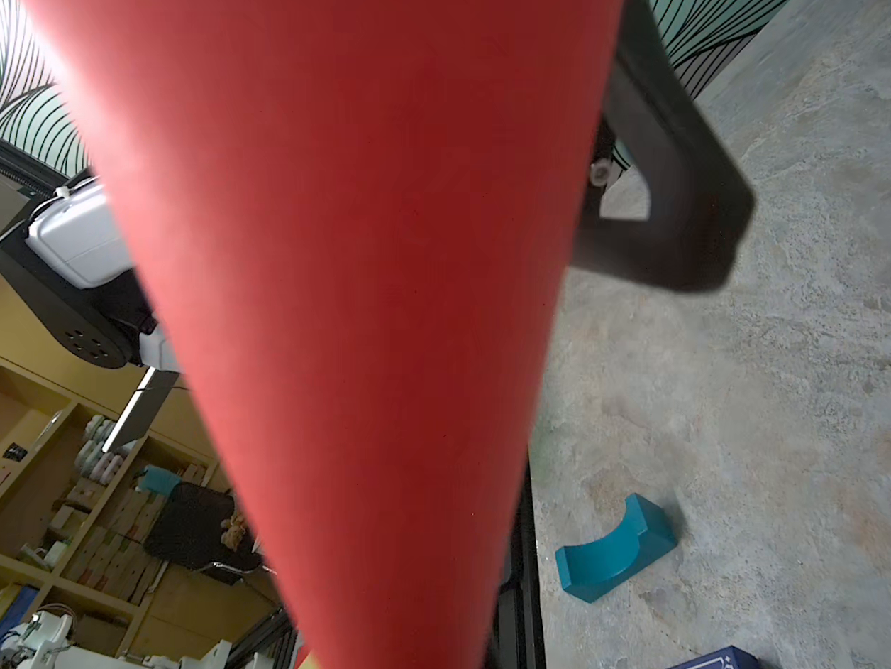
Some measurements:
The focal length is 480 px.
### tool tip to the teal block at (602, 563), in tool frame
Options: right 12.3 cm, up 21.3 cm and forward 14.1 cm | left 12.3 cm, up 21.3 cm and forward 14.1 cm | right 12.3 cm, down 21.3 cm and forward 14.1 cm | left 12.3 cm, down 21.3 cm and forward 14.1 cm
right 12.3 cm, down 21.3 cm and forward 14.1 cm

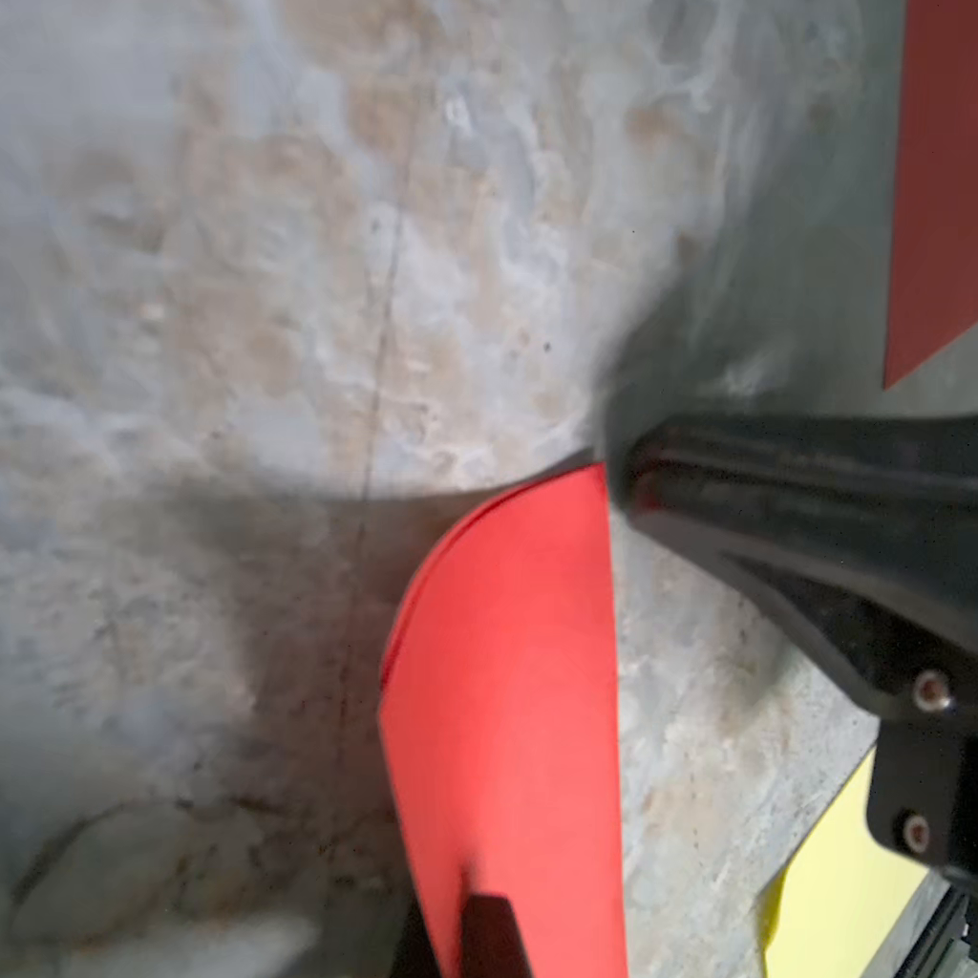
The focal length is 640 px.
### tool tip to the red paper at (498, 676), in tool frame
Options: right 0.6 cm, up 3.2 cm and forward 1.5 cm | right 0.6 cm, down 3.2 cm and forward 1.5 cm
right 0.6 cm, up 3.2 cm and forward 1.5 cm

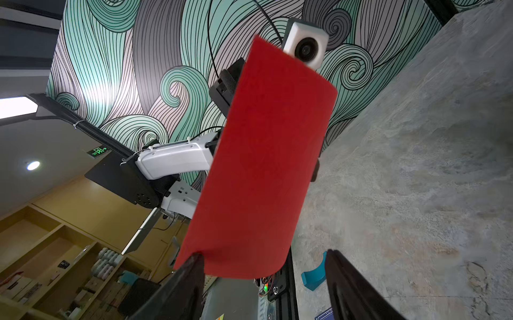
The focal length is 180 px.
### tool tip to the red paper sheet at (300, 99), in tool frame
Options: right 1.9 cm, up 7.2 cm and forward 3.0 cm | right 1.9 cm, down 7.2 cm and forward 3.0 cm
right 1.9 cm, up 7.2 cm and forward 3.0 cm

